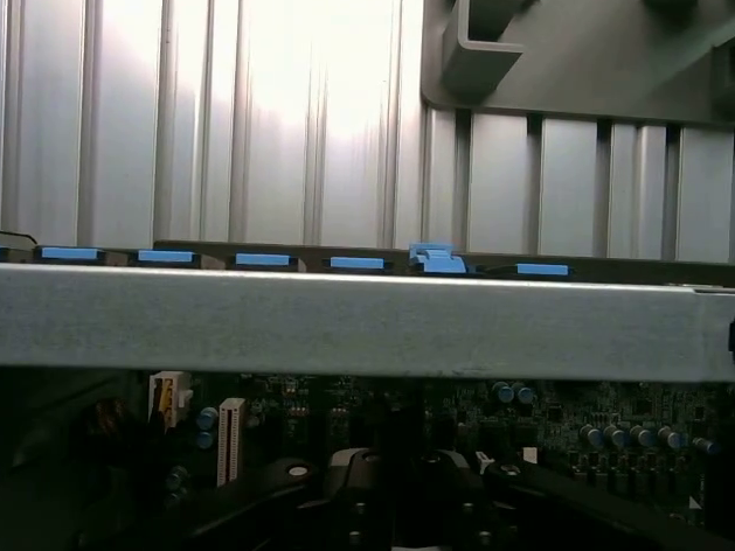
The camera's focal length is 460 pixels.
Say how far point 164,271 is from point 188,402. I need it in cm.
15.9

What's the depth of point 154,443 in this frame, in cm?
17.0

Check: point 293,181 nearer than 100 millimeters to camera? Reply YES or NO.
NO

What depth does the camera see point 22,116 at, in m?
0.239

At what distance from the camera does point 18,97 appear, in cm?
23.9

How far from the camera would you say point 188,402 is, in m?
0.214

